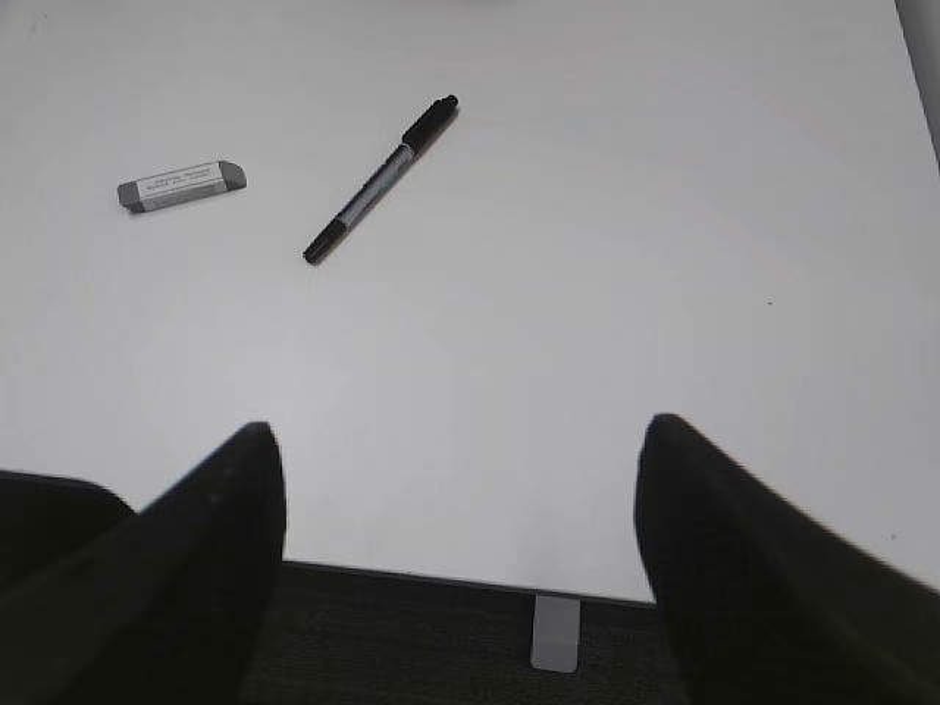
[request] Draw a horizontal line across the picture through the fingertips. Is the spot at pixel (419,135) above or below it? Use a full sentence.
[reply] In the picture, the spot at pixel (419,135) is above the fingertips.
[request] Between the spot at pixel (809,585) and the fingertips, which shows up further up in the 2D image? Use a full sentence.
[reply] The fingertips are further up in the 2D image.
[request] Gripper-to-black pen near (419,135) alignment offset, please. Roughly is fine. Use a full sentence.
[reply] The alignment correction needed for the black pen near (419,135) in the tool frame is 0.02 meters to the left and 0.00 meters up.
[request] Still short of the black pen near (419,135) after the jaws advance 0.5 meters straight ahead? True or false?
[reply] false
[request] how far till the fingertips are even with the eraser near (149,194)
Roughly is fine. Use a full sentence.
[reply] In the pointing direction, the distance still to close between the jaws and the eraser near (149,194) is 0.28 meters.
